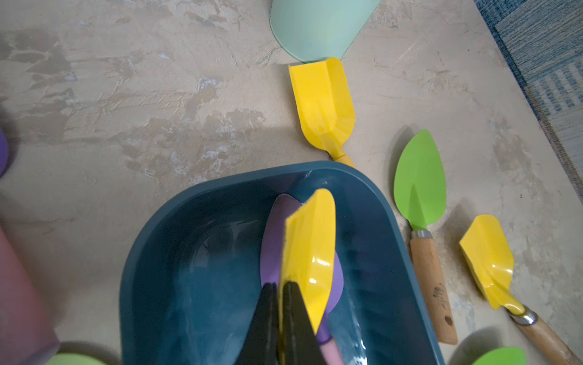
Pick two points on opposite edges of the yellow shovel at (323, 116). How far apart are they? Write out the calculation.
Physical span: about 6.1 cm
Edges: (300, 121), (354, 110)
Span in the image = sqrt((354 - 300)^2 + (121 - 110)^2) = 55 px
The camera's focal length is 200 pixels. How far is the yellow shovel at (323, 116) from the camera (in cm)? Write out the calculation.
Depth = focal length * physical span / span in the image = 200 * 6.1 / 55 = 22.2 cm
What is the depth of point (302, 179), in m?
0.148
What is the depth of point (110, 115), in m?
0.168
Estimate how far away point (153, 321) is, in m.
0.110
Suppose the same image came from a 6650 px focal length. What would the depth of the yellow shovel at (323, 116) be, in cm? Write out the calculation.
Depth = focal length * physical span / span in the image = 6650 * 6.1 / 55 = 737.5 cm
